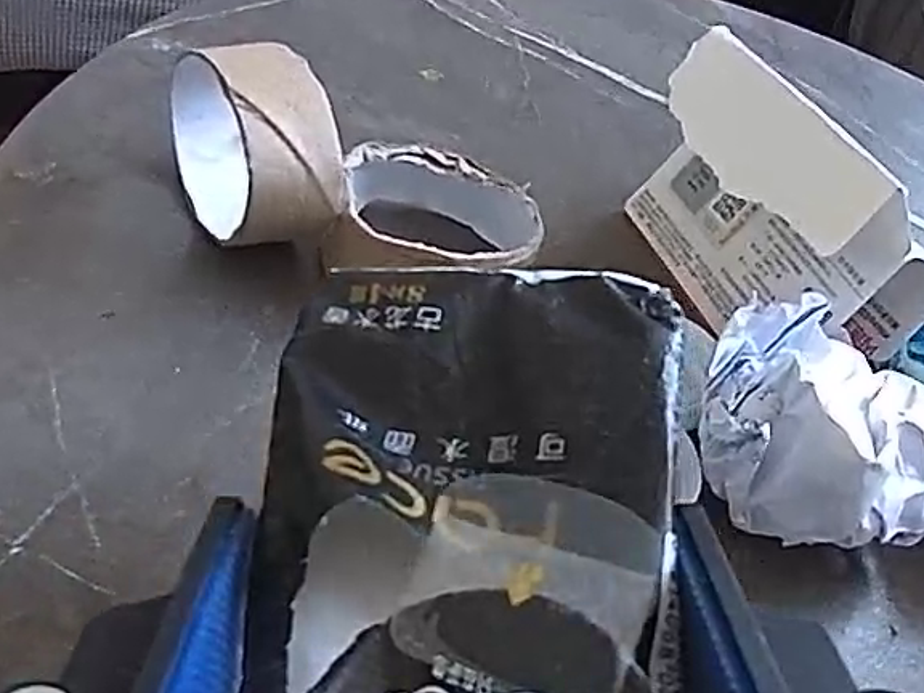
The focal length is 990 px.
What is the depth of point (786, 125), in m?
0.22
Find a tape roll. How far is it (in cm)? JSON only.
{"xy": [262, 164], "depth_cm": 19.4}
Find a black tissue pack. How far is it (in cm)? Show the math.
Pixel: (457, 591)
Endpoints: (254, 564), (668, 564)
Span in the image = 668 - 254 = 414 px
Real span: about 4.6 cm
Distance = focal length * real span / span in the image = 990 * 4.6 / 414 = 11.0 cm
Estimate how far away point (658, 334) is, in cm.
12.0
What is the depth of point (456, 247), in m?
0.24
